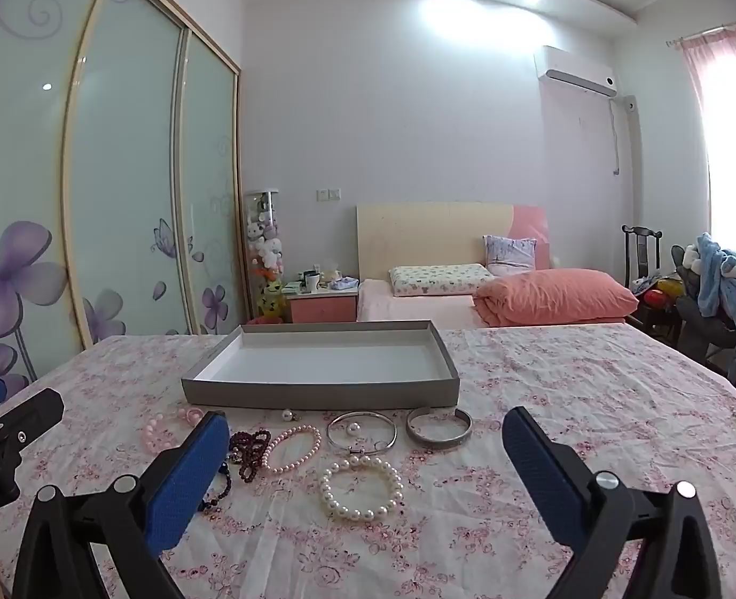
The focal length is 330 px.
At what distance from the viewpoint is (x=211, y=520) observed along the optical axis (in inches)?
7.50

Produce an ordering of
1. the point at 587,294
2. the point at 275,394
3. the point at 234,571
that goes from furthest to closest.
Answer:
the point at 587,294, the point at 275,394, the point at 234,571

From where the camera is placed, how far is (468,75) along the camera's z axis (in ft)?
6.92

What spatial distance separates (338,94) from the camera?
2.17 metres

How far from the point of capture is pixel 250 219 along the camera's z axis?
220.3 cm

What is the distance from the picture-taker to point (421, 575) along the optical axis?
0.495 feet

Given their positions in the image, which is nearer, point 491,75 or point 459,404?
point 459,404

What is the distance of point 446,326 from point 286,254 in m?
1.46

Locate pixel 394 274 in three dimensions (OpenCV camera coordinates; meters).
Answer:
(0.178, -0.169, 2.182)

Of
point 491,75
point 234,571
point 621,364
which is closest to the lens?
point 234,571

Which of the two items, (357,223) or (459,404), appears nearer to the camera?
(459,404)

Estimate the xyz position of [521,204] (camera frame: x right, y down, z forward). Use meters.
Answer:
(1.221, -0.773, 2.359)

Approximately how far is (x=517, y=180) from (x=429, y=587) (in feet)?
8.89

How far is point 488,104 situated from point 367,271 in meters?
1.68

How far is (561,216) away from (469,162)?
918 millimetres

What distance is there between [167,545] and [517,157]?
9.231 feet

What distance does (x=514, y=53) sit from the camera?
79.87 inches

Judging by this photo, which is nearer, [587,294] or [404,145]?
[587,294]

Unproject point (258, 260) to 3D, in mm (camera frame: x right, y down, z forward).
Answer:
(-782, -282, 2260)

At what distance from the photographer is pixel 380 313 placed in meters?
1.73

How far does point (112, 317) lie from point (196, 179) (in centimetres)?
102.4

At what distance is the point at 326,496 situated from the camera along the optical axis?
0.22m

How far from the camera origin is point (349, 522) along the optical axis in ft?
0.65
